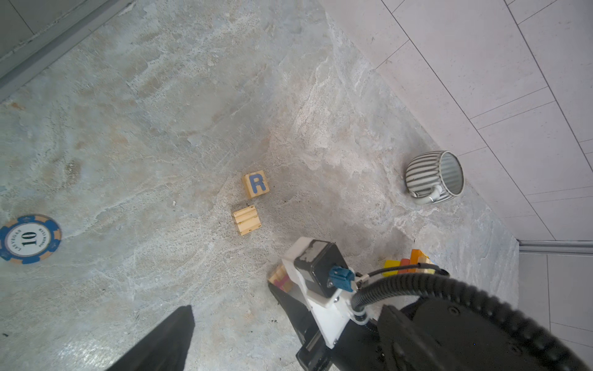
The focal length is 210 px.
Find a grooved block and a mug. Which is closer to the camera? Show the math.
Grooved block: pixel (254, 181), depth ≈ 28.2 cm
Mug: pixel (435, 181), depth ≈ 39.3 cm
Comparison: 28.2 < 39.3
Closer to the camera: grooved block
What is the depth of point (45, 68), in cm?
21.3
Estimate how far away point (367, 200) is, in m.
0.398
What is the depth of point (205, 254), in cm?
25.4
